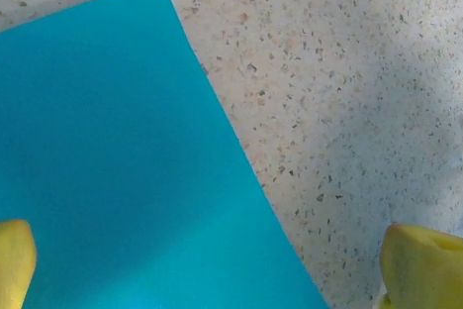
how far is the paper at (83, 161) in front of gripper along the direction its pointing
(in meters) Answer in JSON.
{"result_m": 0.017}
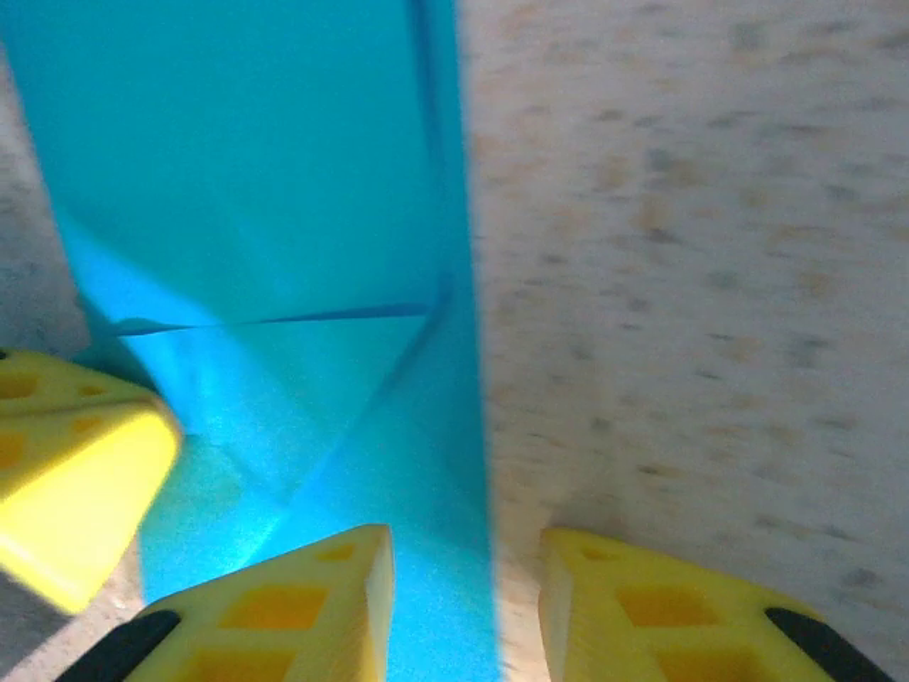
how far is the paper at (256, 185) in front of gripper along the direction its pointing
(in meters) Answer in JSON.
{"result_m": 0.034}
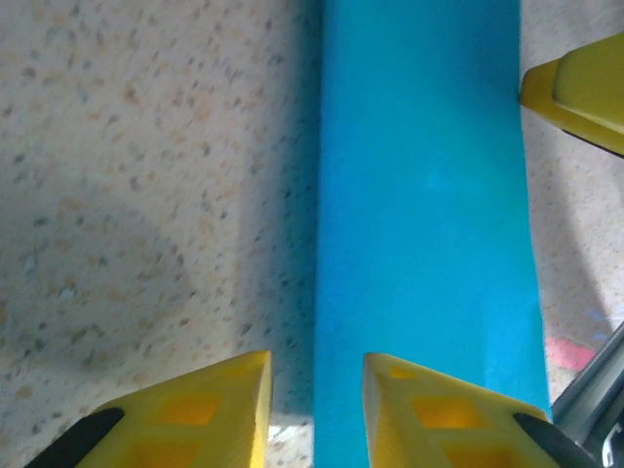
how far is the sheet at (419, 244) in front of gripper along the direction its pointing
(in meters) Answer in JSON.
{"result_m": 0.058}
